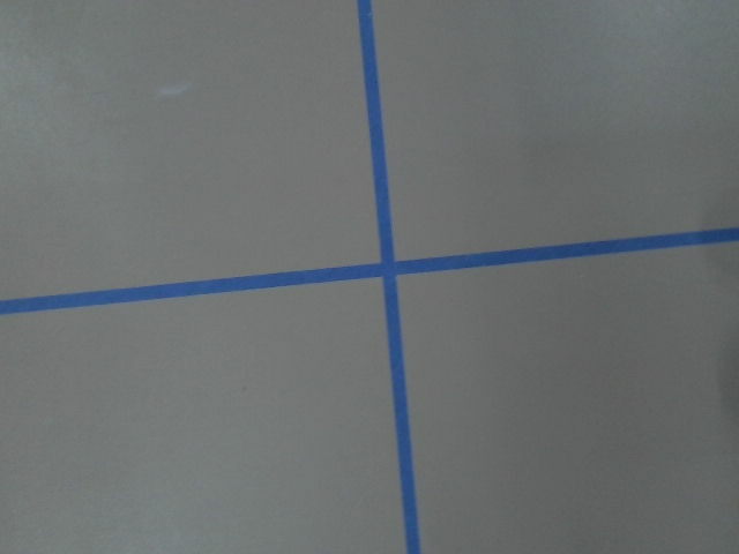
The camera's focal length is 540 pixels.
**Could you tell me how far apart the point at (671,306) and the point at (517,472) really are? Round it.**
About 0.17 meters.

**Given 0.2 meters, is the point at (229,276) nearer the camera than that?**
No.

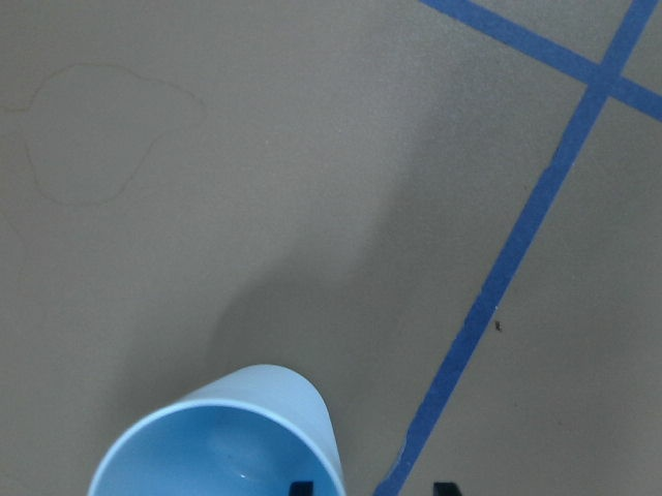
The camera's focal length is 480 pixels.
**Could you tell me how far apart the point at (465,310) and the point at (60,372) really are? Round it.**
About 0.19 meters.

**Given 0.09 meters, is the point at (404,348) nearer the camera than that?**
No.

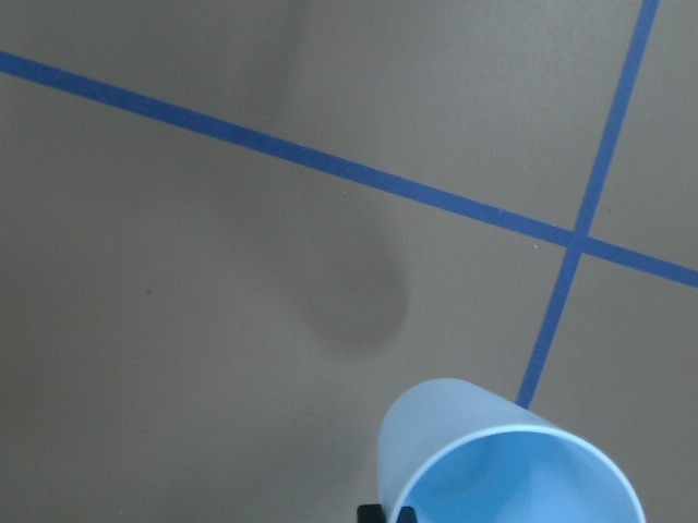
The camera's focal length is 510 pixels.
**Could you tell me how far apart the point at (268,205) and the point at (207,460) really are? Round it.**
About 0.15 meters.

**Given 0.1 meters, is the point at (292,137) nearer the camera than that?**
No.

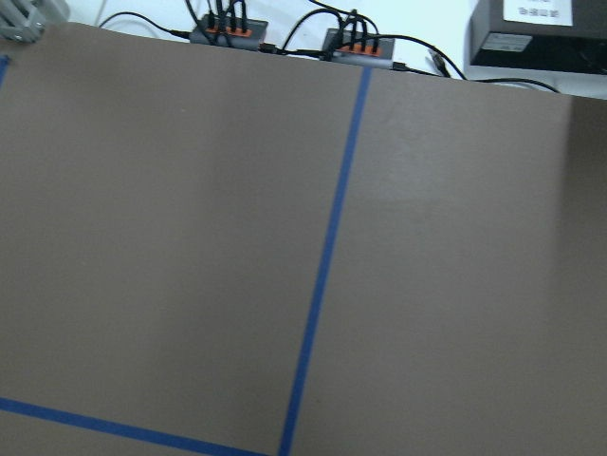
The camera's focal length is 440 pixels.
**Could you tell me how far apart the point at (358,144) and the point at (447,357) really are? Round it.**
About 0.22 meters.

**Given 0.2 meters, is the point at (188,231) nearer the camera than that?**
No.

